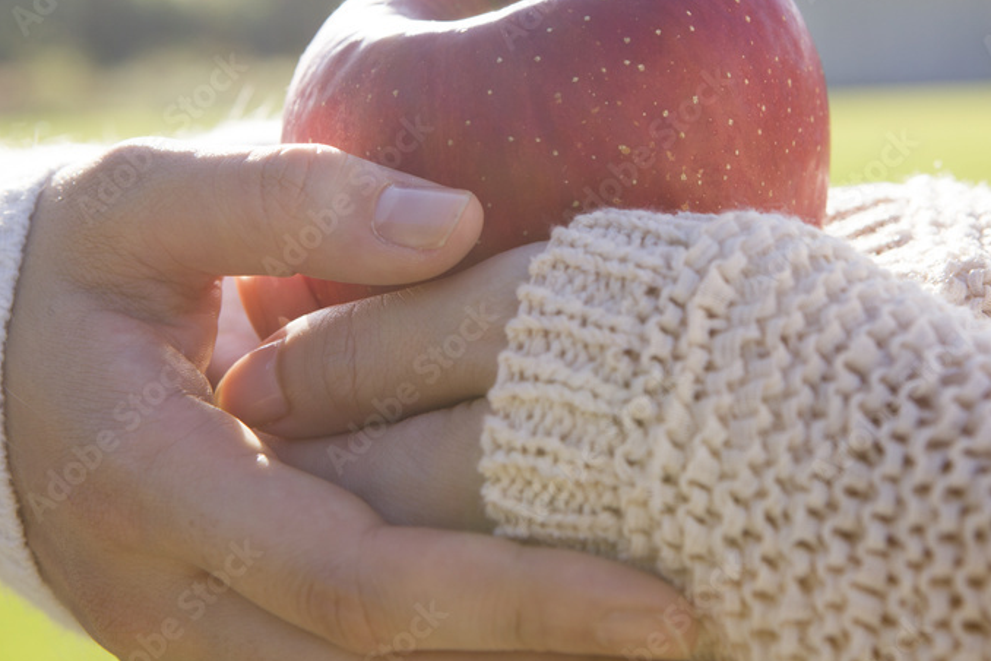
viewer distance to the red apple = 22.5 cm
